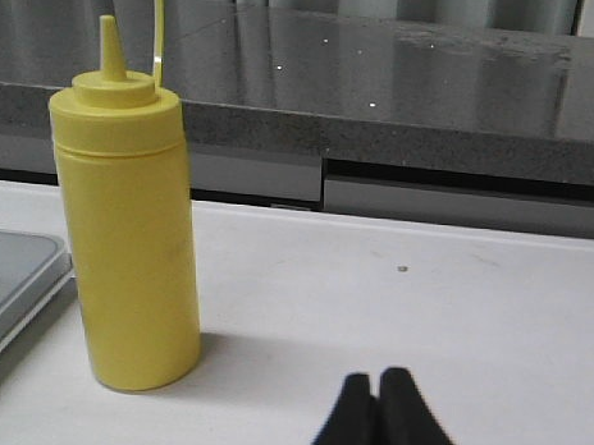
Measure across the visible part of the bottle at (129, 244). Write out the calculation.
Physical span ≈ 19.7 cm
Edges: (105, 16), (145, 387)
Span in pixels = √((145 − 105)² + (387 − 16)²) = 373 px
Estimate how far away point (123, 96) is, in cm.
29.9
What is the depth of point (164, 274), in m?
0.336
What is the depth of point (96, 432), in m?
0.333
